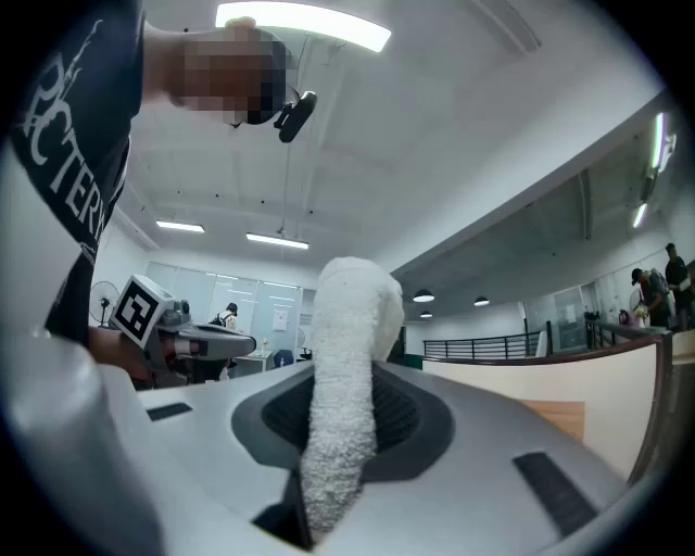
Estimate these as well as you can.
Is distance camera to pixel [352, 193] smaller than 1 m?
Nope.
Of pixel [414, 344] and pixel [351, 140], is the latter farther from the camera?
Nope.
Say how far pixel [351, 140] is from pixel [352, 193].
1.01 m.
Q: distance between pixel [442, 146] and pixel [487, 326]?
6.21 m.
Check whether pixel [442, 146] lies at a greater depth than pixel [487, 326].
Nope.
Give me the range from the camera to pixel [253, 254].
3.85 m.
